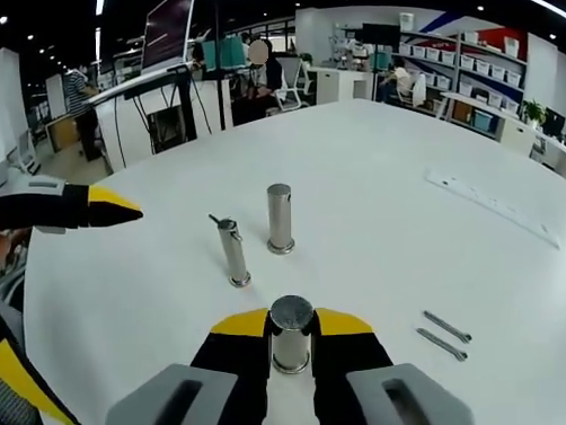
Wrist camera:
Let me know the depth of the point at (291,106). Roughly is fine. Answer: 8 feet
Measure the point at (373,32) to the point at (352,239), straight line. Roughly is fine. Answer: 13 feet
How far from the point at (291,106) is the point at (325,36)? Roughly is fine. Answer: 13 feet
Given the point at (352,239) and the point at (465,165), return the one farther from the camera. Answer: the point at (465,165)
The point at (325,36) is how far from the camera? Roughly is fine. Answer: 15 feet
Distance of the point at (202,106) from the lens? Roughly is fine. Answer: 6 feet
